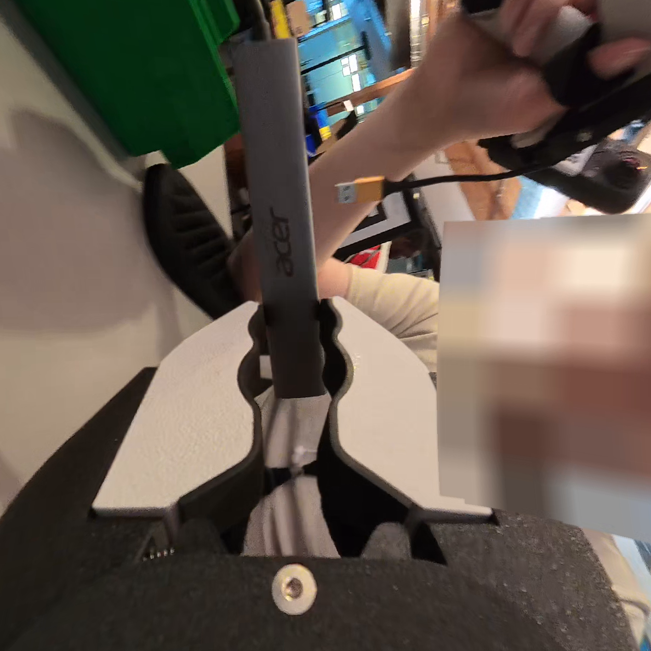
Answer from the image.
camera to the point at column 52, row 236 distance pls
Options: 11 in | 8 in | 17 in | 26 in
8 in
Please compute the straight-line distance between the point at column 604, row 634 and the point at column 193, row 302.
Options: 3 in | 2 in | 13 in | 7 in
13 in
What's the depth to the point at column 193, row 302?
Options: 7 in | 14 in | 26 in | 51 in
14 in
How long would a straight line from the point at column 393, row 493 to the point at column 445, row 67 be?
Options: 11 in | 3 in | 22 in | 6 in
11 in
